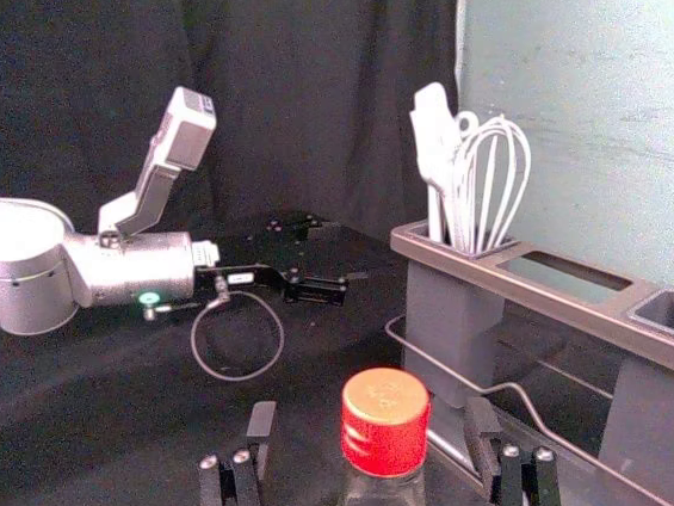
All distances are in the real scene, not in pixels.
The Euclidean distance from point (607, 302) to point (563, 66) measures 653 millimeters.
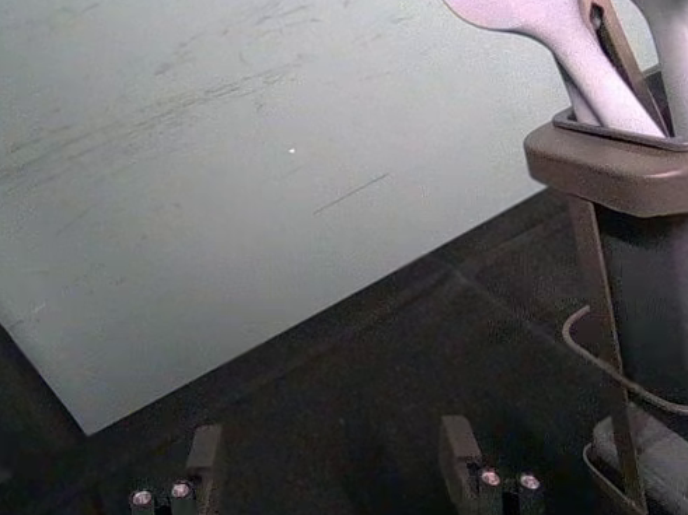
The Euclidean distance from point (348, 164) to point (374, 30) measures 172 millimeters.
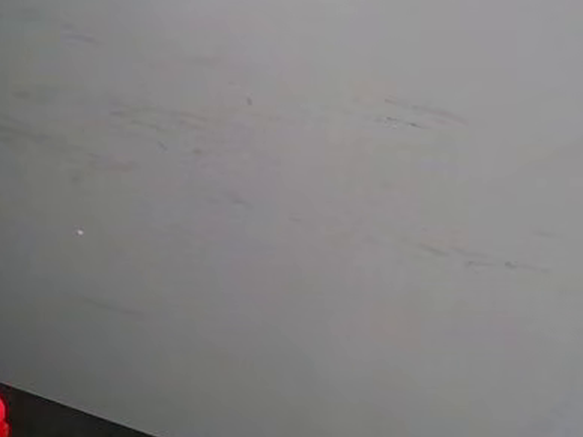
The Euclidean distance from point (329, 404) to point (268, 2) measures 485 millimeters.
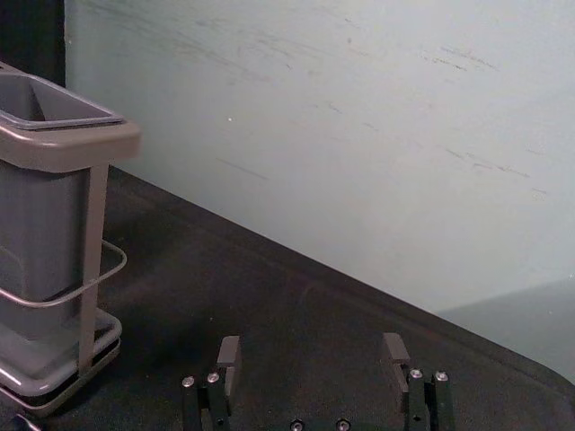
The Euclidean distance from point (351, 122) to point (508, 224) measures 337 millimeters.
